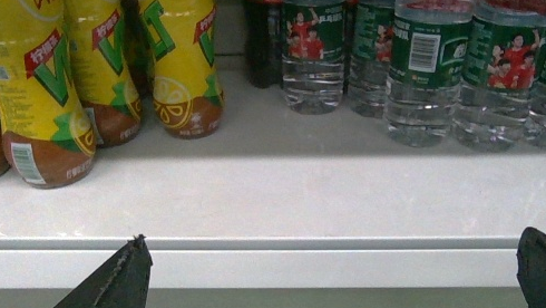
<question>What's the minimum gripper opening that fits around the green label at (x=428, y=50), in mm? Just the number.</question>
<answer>59</answer>
